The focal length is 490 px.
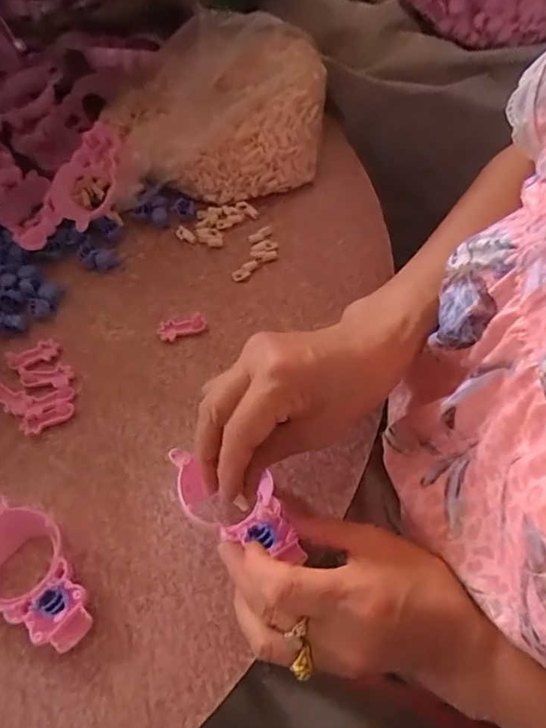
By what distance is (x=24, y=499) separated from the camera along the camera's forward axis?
1.113 ft

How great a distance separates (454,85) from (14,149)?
1.621 feet

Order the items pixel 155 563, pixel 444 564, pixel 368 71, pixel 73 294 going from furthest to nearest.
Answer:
pixel 368 71 → pixel 73 294 → pixel 155 563 → pixel 444 564

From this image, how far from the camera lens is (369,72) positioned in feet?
1.84

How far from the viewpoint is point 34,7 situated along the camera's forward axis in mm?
599

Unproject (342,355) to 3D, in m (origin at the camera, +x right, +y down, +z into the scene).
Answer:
(0.037, -0.004, 0.258)

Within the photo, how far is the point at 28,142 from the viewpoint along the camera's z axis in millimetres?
529

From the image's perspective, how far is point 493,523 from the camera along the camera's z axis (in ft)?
0.82

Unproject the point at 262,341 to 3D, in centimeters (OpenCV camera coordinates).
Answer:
(-0.6, -1.2, 25.5)

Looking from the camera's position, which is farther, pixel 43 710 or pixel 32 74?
pixel 32 74

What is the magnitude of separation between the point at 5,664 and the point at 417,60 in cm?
66.8

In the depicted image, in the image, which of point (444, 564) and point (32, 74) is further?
point (32, 74)

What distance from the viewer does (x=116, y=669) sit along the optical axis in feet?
0.93

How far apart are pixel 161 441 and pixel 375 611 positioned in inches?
7.76

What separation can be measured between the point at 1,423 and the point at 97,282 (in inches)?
5.99

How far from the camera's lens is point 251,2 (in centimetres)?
60.5

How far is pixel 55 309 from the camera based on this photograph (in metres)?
0.43

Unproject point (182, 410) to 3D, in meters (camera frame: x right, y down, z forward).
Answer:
(-0.070, 0.036, 0.373)

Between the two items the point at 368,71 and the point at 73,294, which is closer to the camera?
the point at 73,294

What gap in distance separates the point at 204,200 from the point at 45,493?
0.31 m

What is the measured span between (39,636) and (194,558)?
0.318 ft

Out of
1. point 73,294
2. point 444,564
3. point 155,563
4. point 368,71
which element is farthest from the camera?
point 368,71

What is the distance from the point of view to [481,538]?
0.25 meters
